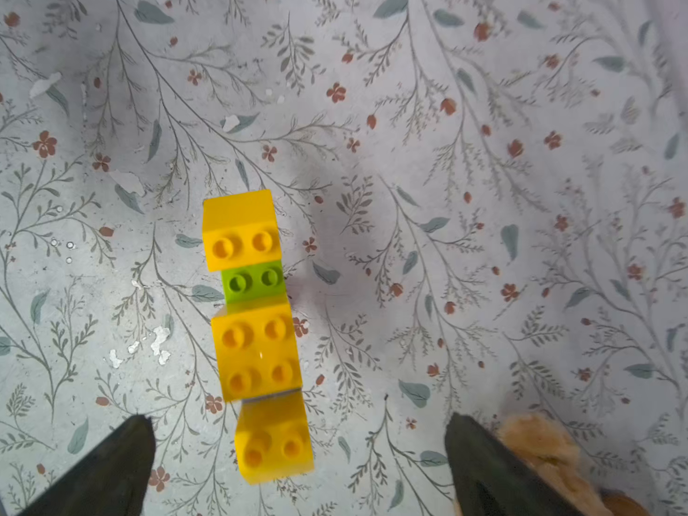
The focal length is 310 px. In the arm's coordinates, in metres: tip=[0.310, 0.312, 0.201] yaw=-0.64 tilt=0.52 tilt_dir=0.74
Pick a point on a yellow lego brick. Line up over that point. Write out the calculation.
Yellow lego brick: pixel (241, 236)
Where the gripper would land: (295, 397)
Offset right in the picture ≈ -0.023 m
Offset up in the picture ≈ 0.060 m
Picture right, in the arm's axes = (cos(yaw), sin(yaw)) = (cos(-0.64), sin(-0.64)) = (0.802, -0.597)
Picture up, in the arm's axes = (-sin(yaw), cos(yaw)) = (0.597, 0.802)
Move = offset right × picture right + offset up × picture up = -0.023 × (0.802, -0.597) + 0.060 × (0.597, 0.802) = (0.017, 0.062) m
Goal = tip + move = (0.310, 0.312) + (0.017, 0.062) = (0.327, 0.374) m
Length of the move = √(0.017² + 0.062²) = 0.064 m
Lined up to begin with (within 0.02 m)? 0.064 ≥ 0.02, so no
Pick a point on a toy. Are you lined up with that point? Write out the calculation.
Toy: pixel (253, 331)
Where the gripper would land: (295, 397)
Offset right in the picture ≈ -0.017 m
Offset up in the picture ≈ 0.024 m
Picture right, in the arm's axes = (cos(yaw), sin(yaw)) = (cos(-0.64), sin(-0.64)) = (0.802, -0.597)
Picture up, in the arm's axes = (-sin(yaw), cos(yaw)) = (0.597, 0.802)
Move = offset right × picture right + offset up × picture up = -0.017 × (0.802, -0.597) + 0.024 × (0.597, 0.802) = (0.001, 0.029) m
Goal = tip + move = (0.310, 0.312) + (0.001, 0.029) = (0.311, 0.341) m
Length of the move = √(0.001² + 0.029²) = 0.029 m
Lined up (within 0.02 m)? 0.029 ≥ 0.02, so no
